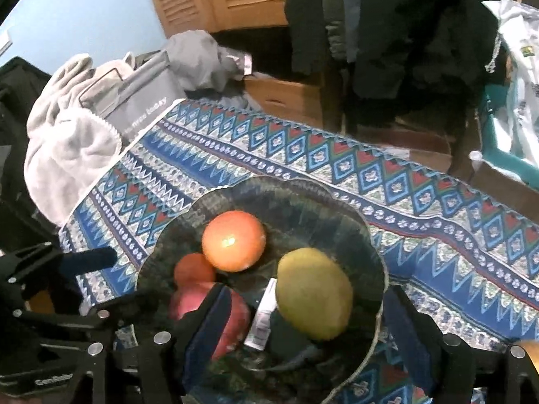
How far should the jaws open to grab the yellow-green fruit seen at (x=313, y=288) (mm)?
61 mm

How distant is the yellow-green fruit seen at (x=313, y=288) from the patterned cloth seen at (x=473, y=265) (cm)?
16.4 cm

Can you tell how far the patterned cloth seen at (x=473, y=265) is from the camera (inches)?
8.2 in

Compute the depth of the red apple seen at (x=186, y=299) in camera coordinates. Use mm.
188 mm

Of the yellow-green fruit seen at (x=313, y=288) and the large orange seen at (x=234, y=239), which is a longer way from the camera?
The large orange

